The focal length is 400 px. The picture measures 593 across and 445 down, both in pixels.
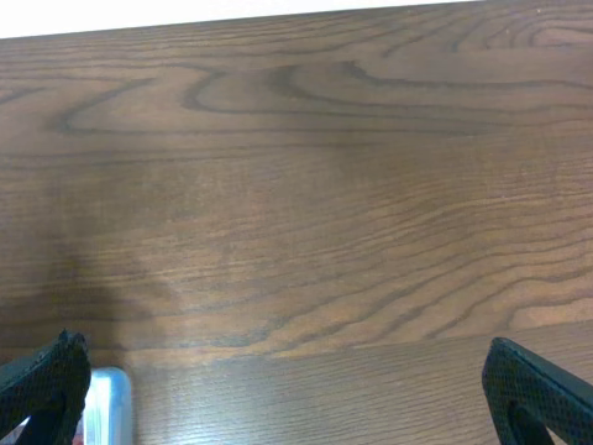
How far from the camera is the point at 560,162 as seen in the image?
1.343ft

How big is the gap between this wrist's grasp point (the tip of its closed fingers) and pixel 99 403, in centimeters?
28.3

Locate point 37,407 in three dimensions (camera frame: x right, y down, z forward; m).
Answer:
(-0.051, 0.036, 0.076)

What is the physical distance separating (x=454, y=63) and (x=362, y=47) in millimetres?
99

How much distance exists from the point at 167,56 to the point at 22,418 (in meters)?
0.41

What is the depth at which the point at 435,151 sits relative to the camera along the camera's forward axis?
15.96 inches

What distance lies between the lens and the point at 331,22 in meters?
0.43

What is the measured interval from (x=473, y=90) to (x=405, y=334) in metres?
0.26

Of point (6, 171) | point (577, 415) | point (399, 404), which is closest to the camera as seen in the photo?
point (577, 415)

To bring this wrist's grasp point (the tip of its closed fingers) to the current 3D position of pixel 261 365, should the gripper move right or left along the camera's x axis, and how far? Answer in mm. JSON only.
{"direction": "left", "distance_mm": 28}

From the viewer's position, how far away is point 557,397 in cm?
7.2

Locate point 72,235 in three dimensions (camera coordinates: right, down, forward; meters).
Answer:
(-0.211, 0.012, 0.370)

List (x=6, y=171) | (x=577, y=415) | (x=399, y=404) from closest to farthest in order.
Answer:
(x=577, y=415) → (x=399, y=404) → (x=6, y=171)

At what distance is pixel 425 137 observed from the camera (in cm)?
40.9

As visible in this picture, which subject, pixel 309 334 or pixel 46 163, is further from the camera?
pixel 46 163

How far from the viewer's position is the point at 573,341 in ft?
1.21

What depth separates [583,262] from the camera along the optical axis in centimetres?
38.6

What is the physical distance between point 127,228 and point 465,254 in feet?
1.05

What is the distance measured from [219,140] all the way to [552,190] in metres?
0.34

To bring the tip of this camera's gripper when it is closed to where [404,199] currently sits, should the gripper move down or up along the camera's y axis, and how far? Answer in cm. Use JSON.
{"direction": "up", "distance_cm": 5.7}

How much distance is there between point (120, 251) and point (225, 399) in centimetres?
16.4

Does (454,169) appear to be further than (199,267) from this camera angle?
Yes

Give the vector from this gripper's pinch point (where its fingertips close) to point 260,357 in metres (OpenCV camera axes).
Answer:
(-0.029, 0.085, 0.258)

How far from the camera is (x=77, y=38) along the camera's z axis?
1.356 feet

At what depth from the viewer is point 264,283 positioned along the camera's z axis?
1.207 feet

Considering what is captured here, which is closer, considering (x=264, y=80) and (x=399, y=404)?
(x=399, y=404)

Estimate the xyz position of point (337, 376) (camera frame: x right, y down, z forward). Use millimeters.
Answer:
(36, 135, 353)
